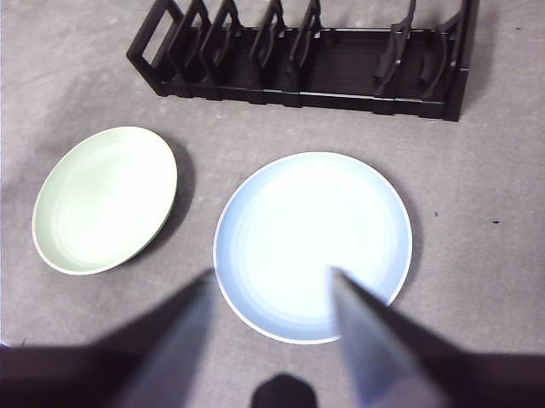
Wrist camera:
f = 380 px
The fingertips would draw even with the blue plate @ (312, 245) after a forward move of 24.6 cm.
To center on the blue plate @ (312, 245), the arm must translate right.
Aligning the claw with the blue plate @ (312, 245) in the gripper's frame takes 3.6 cm to the right and 11.6 cm down.
